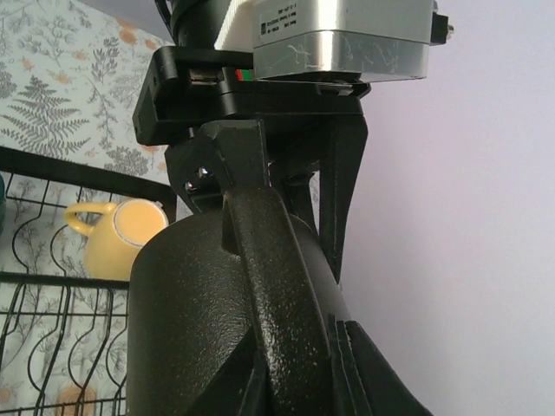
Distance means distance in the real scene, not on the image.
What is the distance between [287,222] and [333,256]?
0.082m

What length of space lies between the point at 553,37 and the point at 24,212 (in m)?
0.703

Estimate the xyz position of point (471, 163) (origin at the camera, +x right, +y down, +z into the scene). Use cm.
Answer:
(29.1, -6.7, 54.0)

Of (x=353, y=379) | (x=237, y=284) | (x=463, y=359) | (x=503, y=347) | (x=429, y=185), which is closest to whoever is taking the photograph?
(x=353, y=379)

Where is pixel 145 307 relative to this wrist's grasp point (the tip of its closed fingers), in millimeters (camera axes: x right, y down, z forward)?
(-48, -4, 23)

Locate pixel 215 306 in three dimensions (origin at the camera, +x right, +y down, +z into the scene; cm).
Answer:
(-1.7, 2.7, 10.3)

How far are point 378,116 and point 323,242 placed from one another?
60.6cm

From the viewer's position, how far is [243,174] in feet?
0.451

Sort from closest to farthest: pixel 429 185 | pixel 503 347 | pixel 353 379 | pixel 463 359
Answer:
pixel 353 379, pixel 503 347, pixel 463 359, pixel 429 185

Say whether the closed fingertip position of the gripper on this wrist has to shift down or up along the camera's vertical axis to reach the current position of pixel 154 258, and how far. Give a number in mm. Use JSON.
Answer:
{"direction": "up", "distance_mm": 18}

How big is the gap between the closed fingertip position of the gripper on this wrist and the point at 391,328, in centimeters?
57.0

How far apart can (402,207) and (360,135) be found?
50.1 cm

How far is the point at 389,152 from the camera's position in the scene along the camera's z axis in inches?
26.66

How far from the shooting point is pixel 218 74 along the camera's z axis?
0.140 meters

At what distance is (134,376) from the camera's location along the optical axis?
4.32 inches

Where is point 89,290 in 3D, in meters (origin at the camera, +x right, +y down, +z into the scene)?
(-0.225, 0.100, 0.458)

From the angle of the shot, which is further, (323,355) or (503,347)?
(503,347)

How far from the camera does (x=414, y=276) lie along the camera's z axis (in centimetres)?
59.0

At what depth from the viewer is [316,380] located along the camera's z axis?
66mm

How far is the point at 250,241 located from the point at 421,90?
0.649 metres

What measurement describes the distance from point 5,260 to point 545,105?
26.87 inches

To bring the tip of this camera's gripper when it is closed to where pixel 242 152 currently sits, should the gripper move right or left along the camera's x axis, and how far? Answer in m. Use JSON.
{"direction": "left", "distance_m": 0.020}

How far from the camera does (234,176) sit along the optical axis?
0.447ft

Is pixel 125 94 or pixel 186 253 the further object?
pixel 125 94

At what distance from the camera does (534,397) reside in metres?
0.420

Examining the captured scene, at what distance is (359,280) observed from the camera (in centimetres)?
68.5

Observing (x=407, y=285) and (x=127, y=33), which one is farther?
(x=127, y=33)
